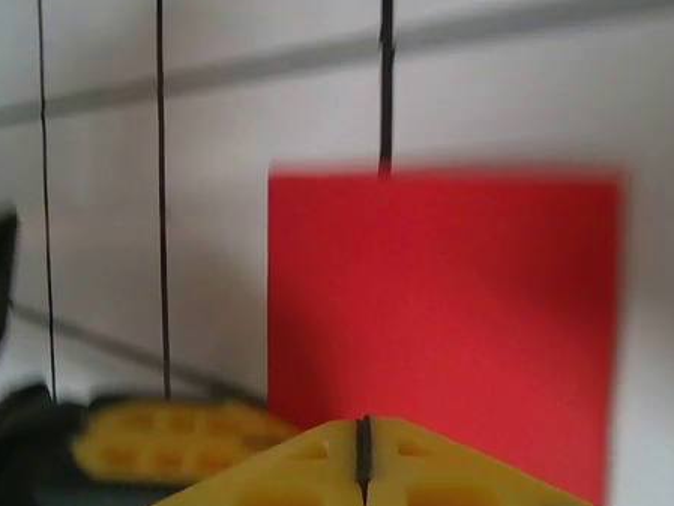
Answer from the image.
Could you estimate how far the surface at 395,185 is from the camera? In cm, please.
From the viewpoint of this photo, the surface at 395,185 is 14.1 centimeters away.
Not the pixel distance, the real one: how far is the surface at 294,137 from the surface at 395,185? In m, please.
The 3D distance between the surface at 294,137 and the surface at 395,185 comes to 0.037 meters.
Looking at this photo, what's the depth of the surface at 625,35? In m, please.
The surface at 625,35 appears at a camera distance of 0.104 meters.
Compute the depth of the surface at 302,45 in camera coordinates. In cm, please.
The surface at 302,45 appears at a camera distance of 15.8 centimeters.
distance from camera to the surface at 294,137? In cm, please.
The surface at 294,137 is at a depth of 16.3 centimeters.
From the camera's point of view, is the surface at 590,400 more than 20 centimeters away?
no
